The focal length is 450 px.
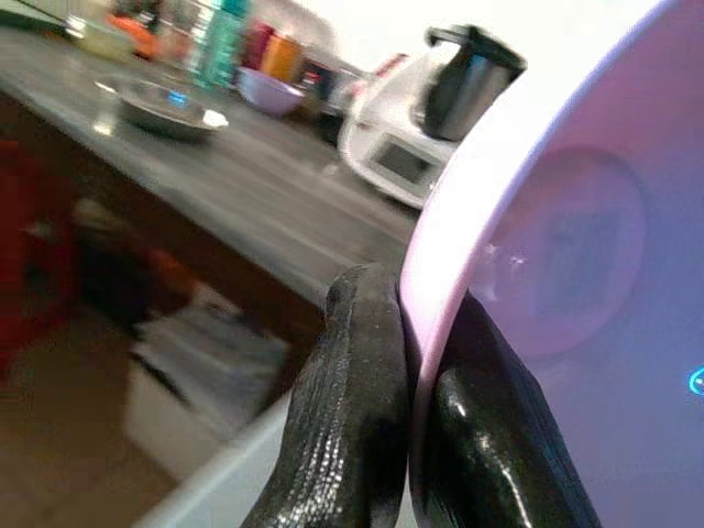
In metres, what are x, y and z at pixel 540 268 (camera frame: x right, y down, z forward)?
(0.053, 0.003, 0.124)

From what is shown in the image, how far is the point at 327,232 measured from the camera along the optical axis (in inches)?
20.47

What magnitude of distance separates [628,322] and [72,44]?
93.0 centimetres

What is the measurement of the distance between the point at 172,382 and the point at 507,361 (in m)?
0.883

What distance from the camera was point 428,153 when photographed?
0.774 metres

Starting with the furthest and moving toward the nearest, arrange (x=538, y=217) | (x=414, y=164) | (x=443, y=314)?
(x=414, y=164), (x=538, y=217), (x=443, y=314)

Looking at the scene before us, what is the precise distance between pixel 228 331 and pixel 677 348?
36.48 inches

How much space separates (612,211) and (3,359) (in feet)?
3.829

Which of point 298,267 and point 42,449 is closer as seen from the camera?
point 298,267

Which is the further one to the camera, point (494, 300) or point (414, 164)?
point (414, 164)

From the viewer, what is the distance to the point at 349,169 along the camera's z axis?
2.761 ft

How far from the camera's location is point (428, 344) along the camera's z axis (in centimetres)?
6.4

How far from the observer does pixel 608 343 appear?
0.453 feet

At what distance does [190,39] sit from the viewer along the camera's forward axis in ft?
2.683

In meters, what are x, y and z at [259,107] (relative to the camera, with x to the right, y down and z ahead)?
(-0.201, -0.321, 0.945)

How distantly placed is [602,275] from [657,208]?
24 millimetres

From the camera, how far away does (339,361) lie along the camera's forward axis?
2.45 inches

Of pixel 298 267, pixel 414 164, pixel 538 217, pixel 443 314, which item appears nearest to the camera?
pixel 443 314

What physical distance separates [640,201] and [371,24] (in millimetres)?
1055

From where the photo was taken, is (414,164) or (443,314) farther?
(414,164)

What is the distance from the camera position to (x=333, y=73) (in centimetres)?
103.9

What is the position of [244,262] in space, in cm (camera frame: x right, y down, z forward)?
(-10.4, 0.4, 42.5)

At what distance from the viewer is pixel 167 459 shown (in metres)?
0.924
